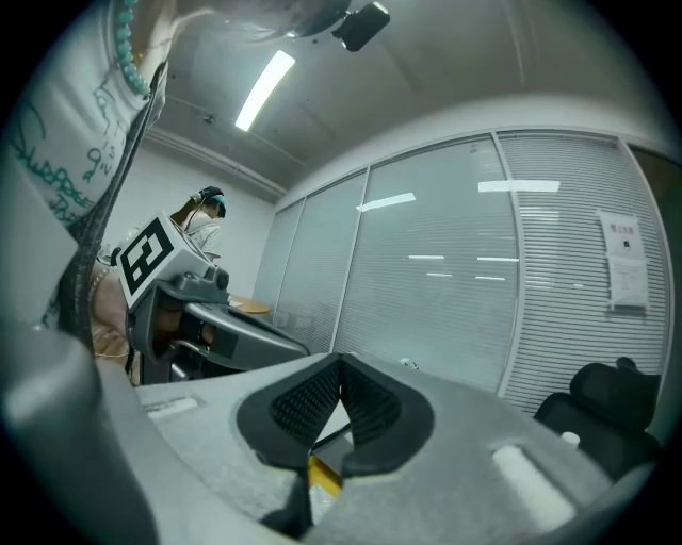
<question>Point (452, 327) or point (409, 214), farther from camera?</question>
<answer>point (409, 214)</answer>
<question>Along the viewing direction, how far away is point (319, 185) (m)?</question>
<answer>2.00 m</answer>
<question>Between point (319, 185) and point (330, 138), what's the distance (m)?</question>
<answer>1.17 m</answer>
<question>What's the distance from my viewpoint to point (269, 229) (m)?</question>
<answer>2.95 m</answer>
